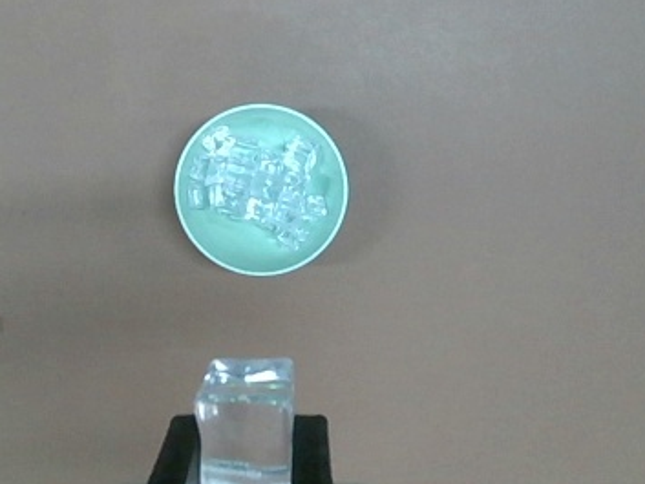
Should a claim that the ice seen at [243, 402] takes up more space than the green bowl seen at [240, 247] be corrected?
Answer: yes
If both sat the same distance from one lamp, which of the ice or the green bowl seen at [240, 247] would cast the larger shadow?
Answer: the green bowl
